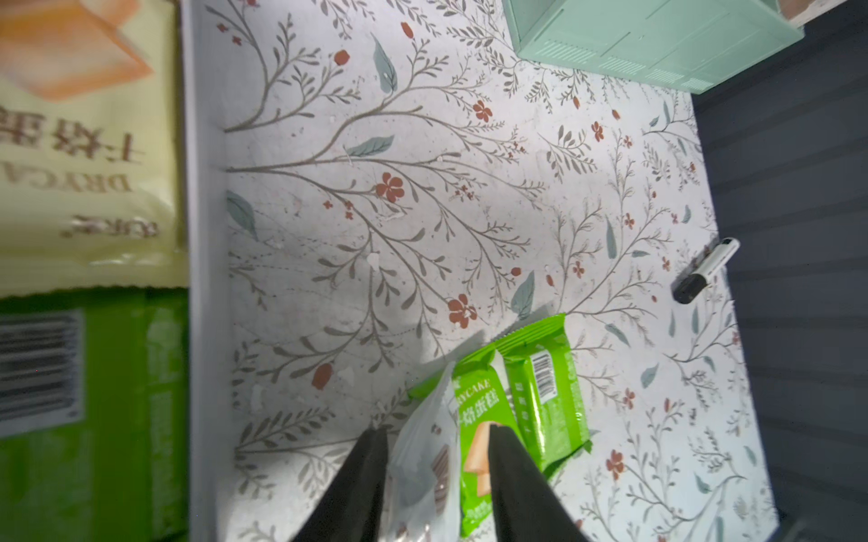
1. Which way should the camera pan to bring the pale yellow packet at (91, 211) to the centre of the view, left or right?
left
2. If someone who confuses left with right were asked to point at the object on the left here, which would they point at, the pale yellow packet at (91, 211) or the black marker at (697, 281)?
the black marker
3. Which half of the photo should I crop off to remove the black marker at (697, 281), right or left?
right
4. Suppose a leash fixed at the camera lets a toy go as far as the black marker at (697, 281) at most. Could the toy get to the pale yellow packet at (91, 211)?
yes
